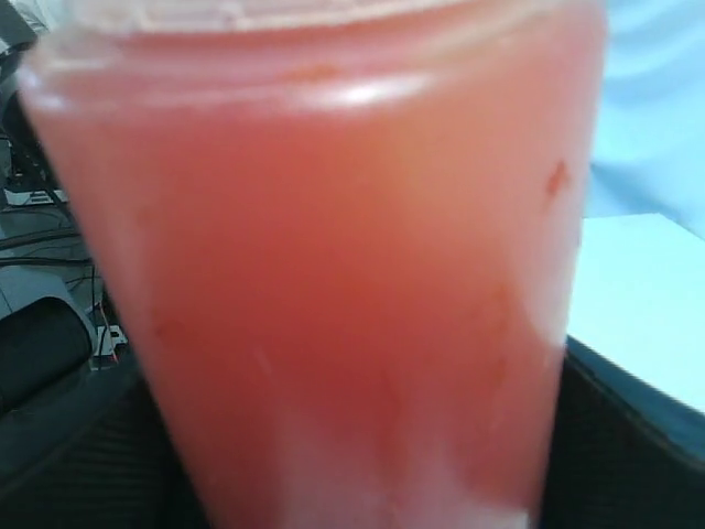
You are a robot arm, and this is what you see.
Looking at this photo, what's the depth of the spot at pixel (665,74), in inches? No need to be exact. 37 in.
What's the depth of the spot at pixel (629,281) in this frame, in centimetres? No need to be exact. 73 cm.
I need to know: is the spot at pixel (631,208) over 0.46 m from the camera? Yes.
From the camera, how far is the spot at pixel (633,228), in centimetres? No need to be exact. 89 cm.
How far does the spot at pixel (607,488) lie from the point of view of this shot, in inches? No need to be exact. 3 in.
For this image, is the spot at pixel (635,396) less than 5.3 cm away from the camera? No.
